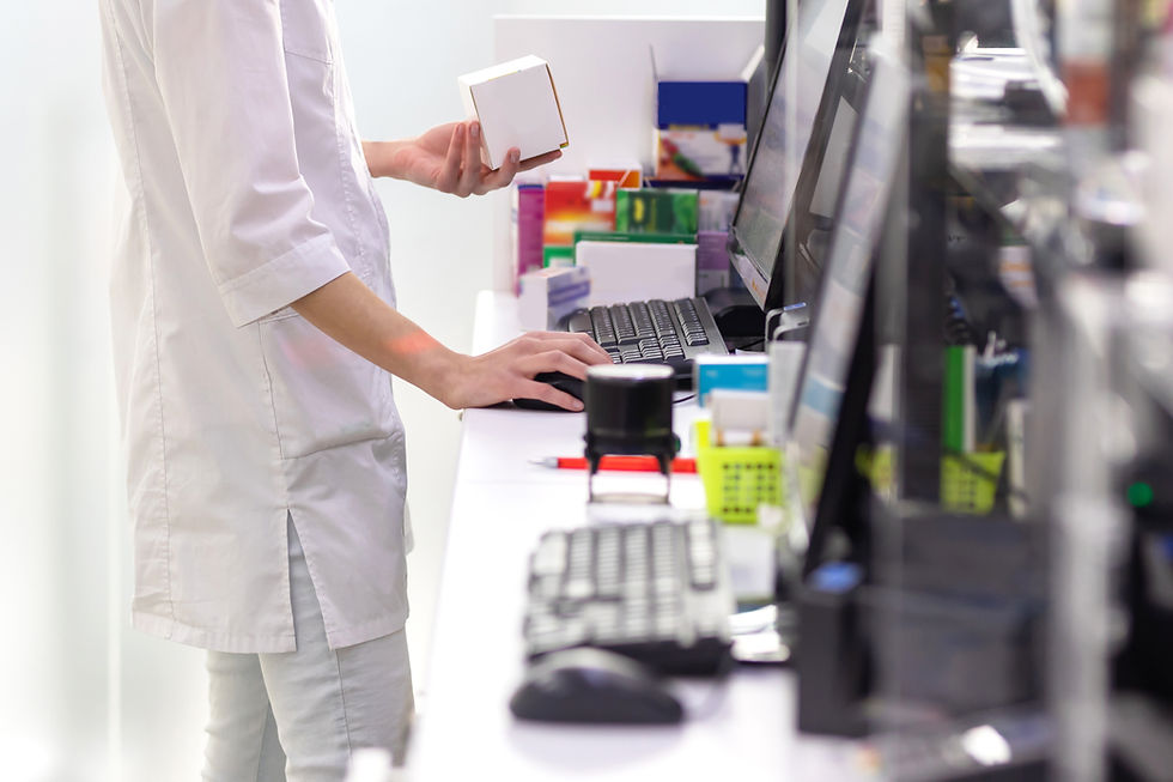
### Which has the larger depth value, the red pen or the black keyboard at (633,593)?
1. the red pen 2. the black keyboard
1. the red pen

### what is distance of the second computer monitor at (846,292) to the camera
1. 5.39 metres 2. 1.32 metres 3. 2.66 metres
2. 1.32 metres

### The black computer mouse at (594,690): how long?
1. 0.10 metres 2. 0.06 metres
1. 0.10 metres

